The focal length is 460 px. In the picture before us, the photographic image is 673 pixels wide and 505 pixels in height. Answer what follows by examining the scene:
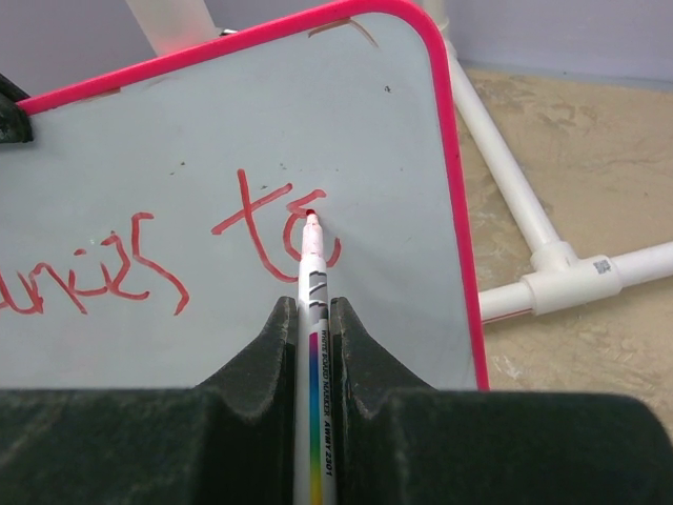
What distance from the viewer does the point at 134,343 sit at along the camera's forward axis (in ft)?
0.76

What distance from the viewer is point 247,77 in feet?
0.54

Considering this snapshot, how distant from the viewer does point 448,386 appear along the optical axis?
0.771 feet

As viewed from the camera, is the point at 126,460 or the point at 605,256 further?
the point at 605,256

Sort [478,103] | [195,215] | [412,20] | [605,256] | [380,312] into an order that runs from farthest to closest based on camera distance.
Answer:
[478,103] > [605,256] > [380,312] > [195,215] > [412,20]

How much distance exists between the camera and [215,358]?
0.765ft

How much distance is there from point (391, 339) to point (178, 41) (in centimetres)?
15.6

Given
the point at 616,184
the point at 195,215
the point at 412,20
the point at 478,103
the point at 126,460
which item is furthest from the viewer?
the point at 478,103

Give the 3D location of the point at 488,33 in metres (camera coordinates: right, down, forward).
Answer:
(0.185, -0.268, 0.566)

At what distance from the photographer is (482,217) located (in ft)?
1.46

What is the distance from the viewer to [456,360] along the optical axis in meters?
0.23

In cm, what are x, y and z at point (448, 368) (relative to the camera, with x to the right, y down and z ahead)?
(5.6, 5.8, 22.9)

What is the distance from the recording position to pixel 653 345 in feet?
1.14

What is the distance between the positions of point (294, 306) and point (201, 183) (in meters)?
0.07

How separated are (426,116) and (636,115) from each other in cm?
42.0

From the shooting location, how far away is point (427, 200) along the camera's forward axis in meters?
0.18

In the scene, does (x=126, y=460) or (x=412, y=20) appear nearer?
(x=126, y=460)

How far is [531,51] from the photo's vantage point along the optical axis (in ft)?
1.83

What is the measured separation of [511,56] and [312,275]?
53.5 cm

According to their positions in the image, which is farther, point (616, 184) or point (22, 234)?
point (616, 184)

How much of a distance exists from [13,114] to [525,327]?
0.36 meters

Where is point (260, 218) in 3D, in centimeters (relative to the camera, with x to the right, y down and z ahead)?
(-3.2, -1.4, 19.2)

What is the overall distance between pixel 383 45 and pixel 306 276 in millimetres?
83
